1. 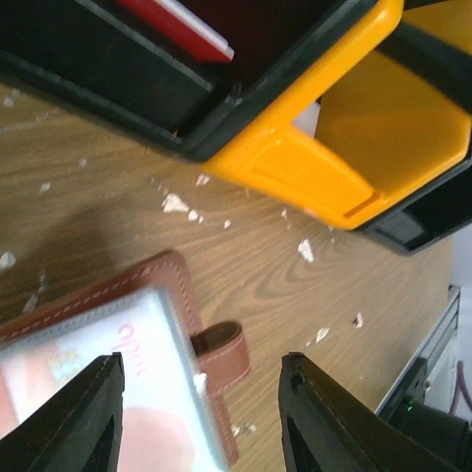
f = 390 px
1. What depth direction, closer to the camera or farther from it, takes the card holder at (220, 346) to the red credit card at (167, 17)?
closer
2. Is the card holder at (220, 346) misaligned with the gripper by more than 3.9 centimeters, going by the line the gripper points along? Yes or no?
no
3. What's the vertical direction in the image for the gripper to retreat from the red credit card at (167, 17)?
down
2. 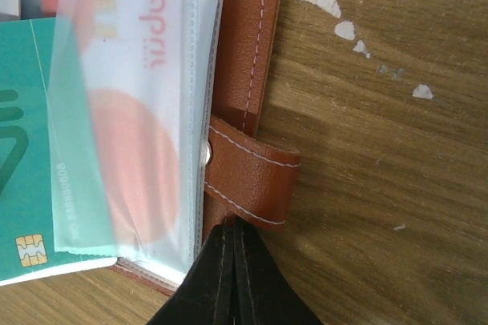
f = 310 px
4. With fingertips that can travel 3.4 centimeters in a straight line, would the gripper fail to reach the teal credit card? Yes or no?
yes
